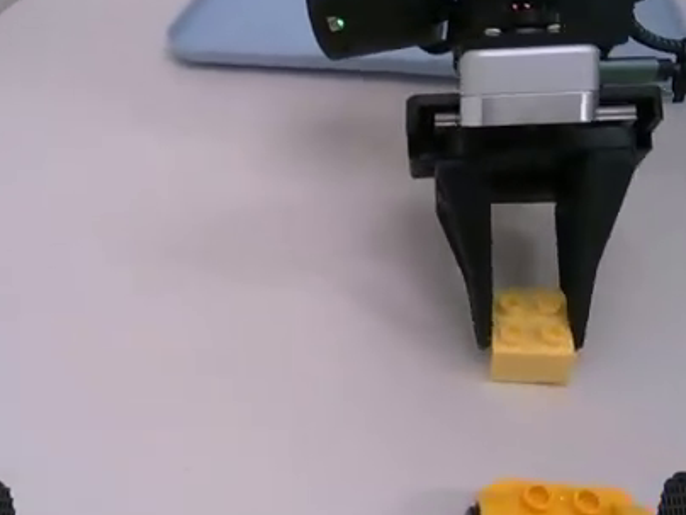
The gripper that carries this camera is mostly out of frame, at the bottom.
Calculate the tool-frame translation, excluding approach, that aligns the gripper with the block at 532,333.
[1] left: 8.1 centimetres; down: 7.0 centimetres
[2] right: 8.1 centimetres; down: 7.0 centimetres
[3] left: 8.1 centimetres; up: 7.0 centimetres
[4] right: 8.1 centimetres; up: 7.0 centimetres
[2]
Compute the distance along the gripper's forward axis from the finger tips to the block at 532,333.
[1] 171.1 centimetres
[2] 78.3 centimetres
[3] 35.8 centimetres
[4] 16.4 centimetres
[4]
